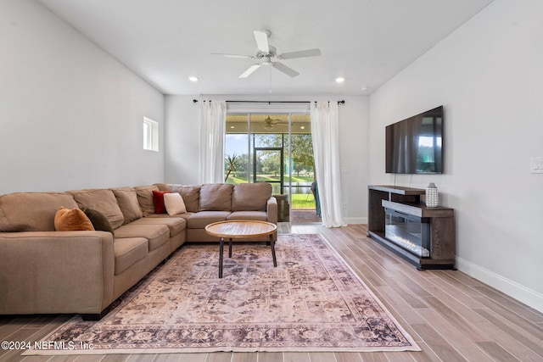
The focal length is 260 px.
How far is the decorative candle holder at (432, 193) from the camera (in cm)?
296.1
